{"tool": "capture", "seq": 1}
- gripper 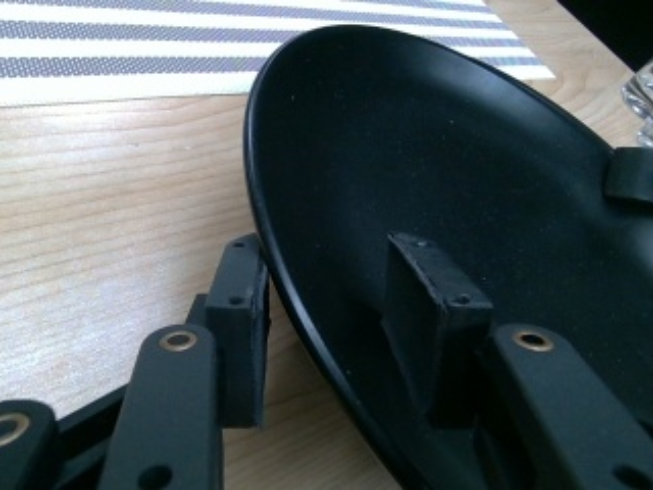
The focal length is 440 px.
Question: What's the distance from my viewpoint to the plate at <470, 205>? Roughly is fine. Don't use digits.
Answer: eight inches

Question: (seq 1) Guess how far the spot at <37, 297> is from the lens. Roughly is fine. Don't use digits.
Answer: five inches

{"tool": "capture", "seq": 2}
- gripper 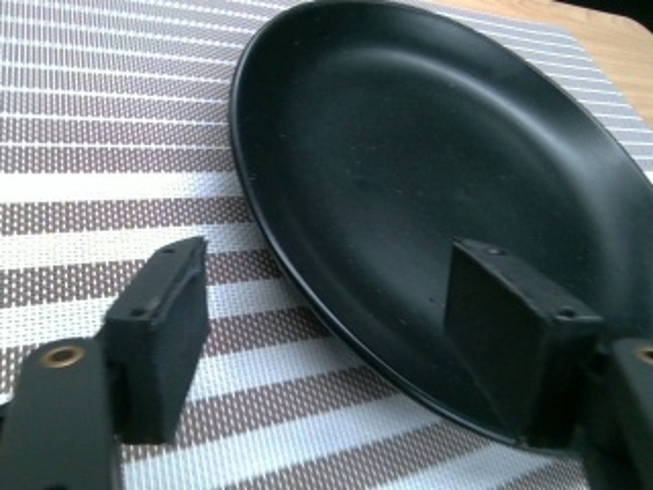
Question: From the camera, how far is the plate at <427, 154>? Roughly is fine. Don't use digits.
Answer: eight inches

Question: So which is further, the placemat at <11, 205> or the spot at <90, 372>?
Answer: the placemat at <11, 205>

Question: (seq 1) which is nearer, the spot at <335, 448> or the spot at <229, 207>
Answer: the spot at <335, 448>

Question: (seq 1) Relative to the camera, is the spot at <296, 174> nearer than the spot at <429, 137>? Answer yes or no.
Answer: yes

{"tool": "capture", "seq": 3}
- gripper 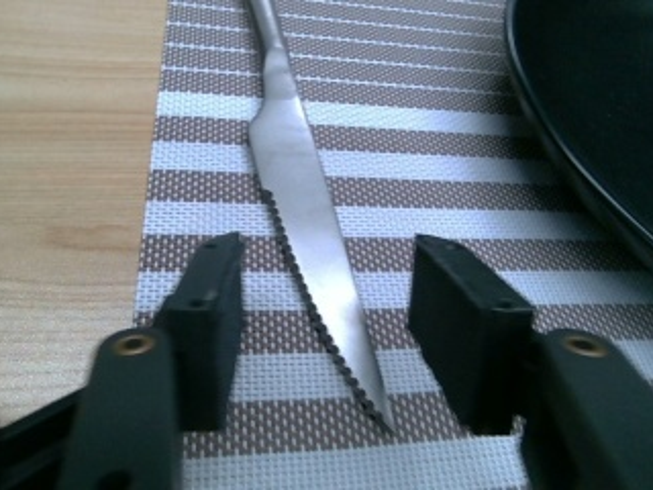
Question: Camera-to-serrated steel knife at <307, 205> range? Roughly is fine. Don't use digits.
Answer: five inches

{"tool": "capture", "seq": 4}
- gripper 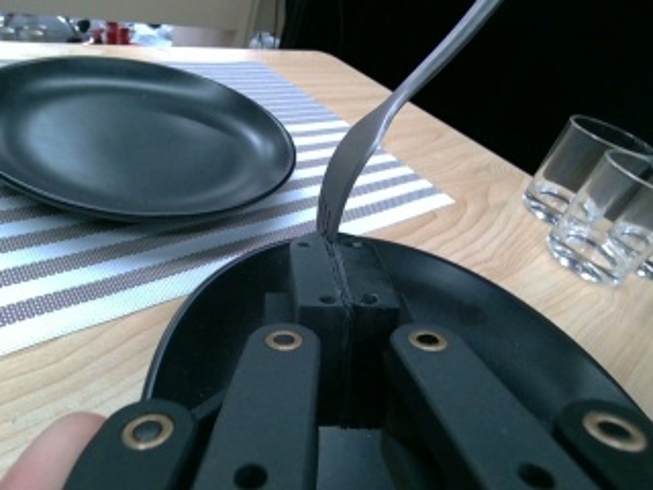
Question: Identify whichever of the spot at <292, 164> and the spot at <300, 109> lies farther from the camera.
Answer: the spot at <300, 109>

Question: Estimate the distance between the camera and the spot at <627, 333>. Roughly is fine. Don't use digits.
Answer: thirteen inches

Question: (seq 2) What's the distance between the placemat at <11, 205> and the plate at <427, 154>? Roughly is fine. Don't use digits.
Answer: six inches

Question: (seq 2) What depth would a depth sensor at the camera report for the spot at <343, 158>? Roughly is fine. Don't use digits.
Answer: seven inches

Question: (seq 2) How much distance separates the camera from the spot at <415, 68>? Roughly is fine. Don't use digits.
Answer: nine inches

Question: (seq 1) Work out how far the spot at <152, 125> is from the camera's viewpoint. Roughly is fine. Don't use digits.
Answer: seven inches

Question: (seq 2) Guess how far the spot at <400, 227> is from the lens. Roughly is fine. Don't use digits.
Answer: seven inches

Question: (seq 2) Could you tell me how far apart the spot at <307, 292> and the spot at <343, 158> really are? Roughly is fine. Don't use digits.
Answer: three inches

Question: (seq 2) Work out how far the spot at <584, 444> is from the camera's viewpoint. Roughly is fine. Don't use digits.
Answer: three inches

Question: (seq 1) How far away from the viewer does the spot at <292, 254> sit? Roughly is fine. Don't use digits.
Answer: four inches

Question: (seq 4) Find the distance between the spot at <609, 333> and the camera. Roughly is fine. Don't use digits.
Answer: twelve inches

